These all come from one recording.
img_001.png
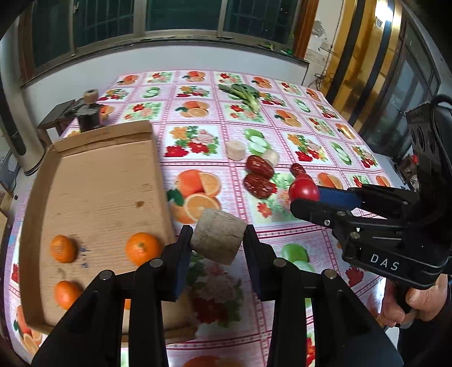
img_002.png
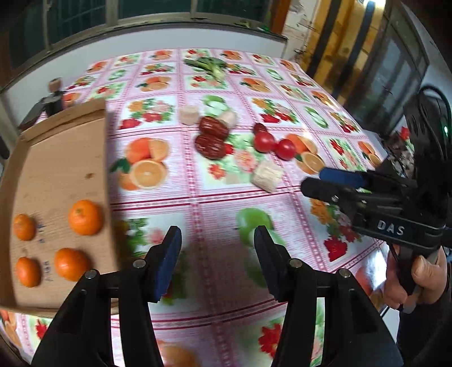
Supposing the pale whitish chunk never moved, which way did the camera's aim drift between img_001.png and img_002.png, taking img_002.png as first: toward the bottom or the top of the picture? The top.
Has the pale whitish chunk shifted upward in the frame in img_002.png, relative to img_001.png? Yes.
